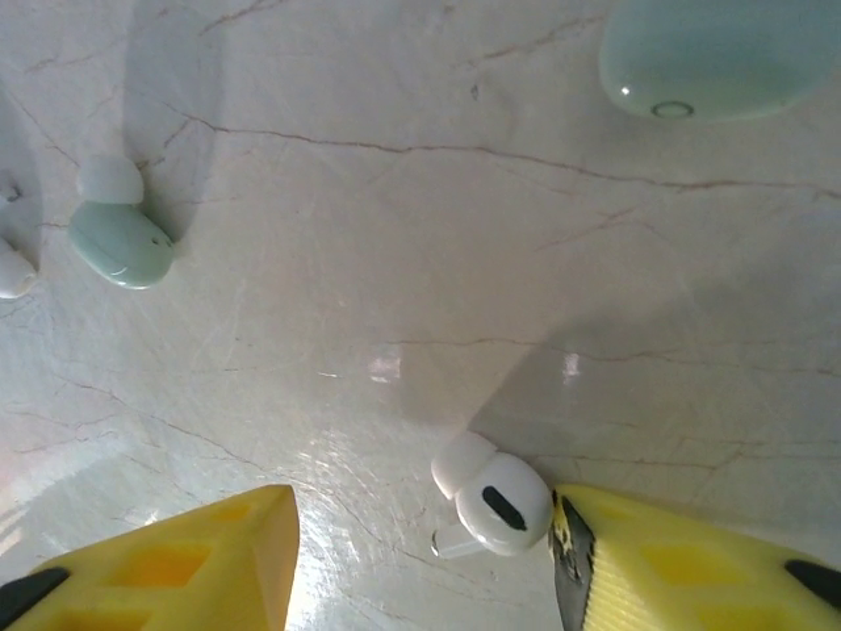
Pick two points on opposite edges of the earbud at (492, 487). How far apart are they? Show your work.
Physical size: about 1.8 cm
Endpoints: (492, 444), (492, 551)
Size in pixels = 551 - 444 = 107 px
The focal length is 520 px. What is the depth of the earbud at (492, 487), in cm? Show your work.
Depth = focal length * physical size / size in pixels = 520 * 1.8 / 107 = 8.7 cm
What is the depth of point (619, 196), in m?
0.069
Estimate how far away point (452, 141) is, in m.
0.076
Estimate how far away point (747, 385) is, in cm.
7.2
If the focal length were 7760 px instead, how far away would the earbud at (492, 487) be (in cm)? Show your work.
Depth = focal length * physical size / size in pixels = 7760 * 1.8 / 107 = 130.5 cm
